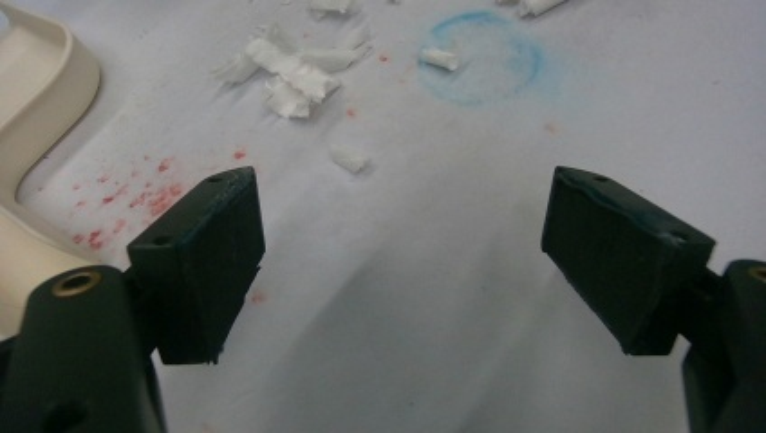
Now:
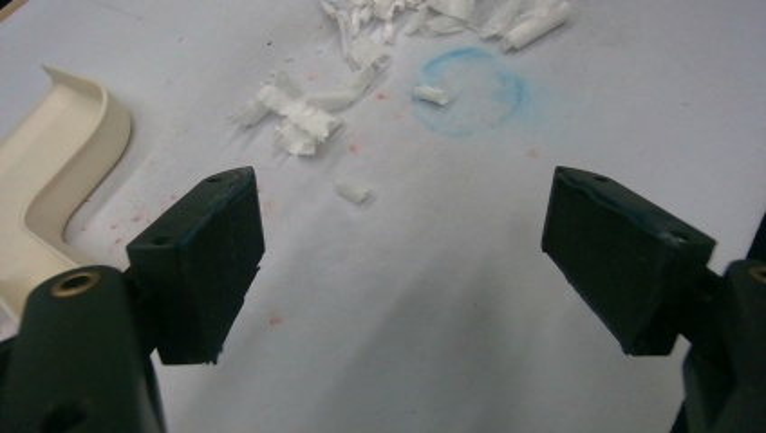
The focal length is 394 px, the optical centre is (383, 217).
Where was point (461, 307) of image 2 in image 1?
[468, 290]
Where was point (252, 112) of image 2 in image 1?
[239, 68]
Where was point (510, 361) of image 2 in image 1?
[520, 351]
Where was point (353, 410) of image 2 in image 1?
[344, 399]
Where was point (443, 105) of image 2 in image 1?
[452, 71]
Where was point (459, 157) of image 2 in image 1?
[469, 128]
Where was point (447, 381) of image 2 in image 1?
[450, 371]
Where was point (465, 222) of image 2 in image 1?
[474, 198]
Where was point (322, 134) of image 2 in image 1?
[318, 95]
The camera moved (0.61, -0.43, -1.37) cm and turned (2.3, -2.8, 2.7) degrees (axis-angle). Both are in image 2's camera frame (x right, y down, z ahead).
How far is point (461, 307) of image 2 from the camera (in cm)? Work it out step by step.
Same point in image 1: (468, 290)
Lens distortion: small
Without the rotation = (468, 290) rotated by (-2.3, 2.8, -2.7) degrees = (493, 303)
Shift in x = 493 - 461 = 32 px
Pixels from centre = 493 - 383 = 110 px
Depth = (focal length * move right - pixels from centre * move ahead) / shift = (394 * 0.61 - 110 * (-1.37)) / 32 = (240.34 - (-150.7)) / 32 = 391.04 / 32 = 12.2 cm
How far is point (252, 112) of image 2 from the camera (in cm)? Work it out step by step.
Same point in image 1: (239, 68)
Lens distortion: small
Without the rotation = (239, 68) rotated by (-2.3, 2.8, -2.7) degrees = (256, 94)
Shift in y = 94 - 112 = -18 px
Pixels from centre = 94 - 217 = -123 px
Depth = (focal length * move down - pixels from centre * move ahead) / shift = (394 * (-0.43) - (-123) * (-1.37)) / (-18) = (-169.42 - 168.51) / (-18) = -337.93 / (-18) = 18.8 cm
